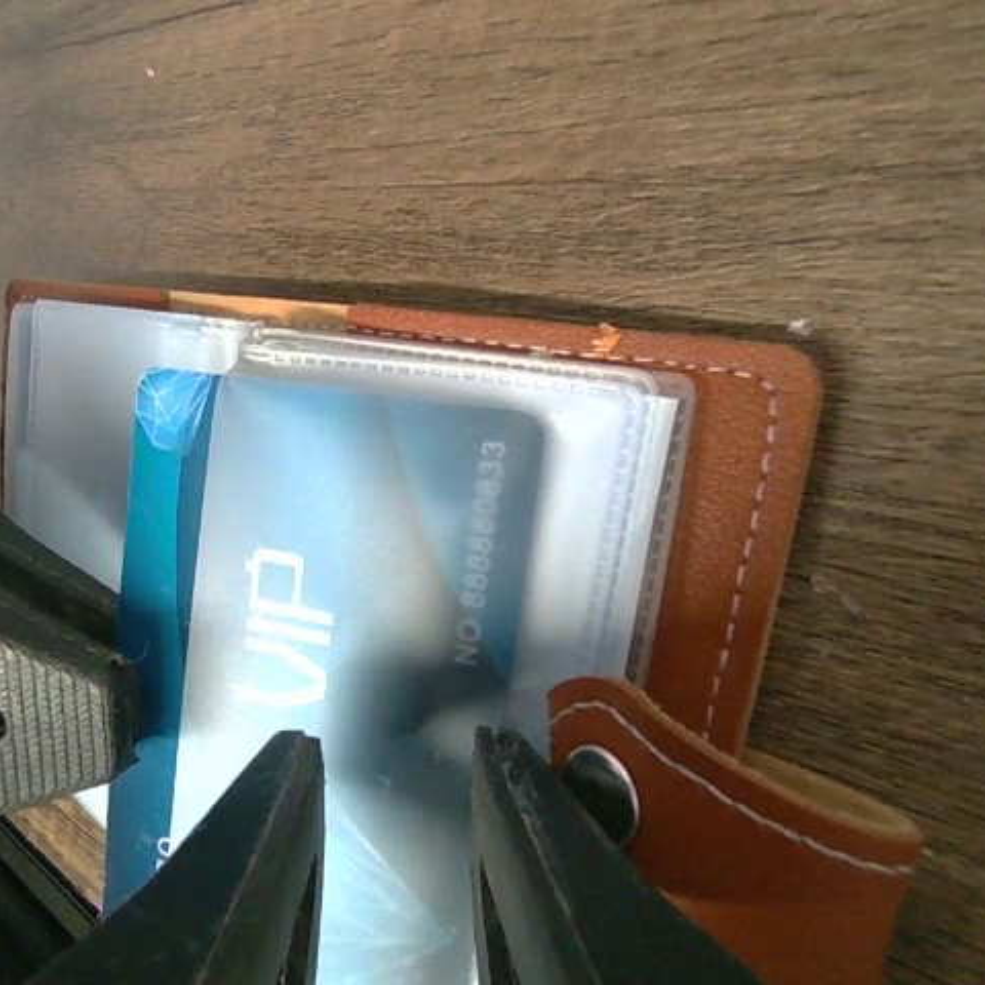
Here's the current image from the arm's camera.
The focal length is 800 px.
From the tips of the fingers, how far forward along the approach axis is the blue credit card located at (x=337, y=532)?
Approximately 0.017 metres.
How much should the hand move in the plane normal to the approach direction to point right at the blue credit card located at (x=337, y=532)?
Left: 0.008 metres, then up: 0.024 metres.
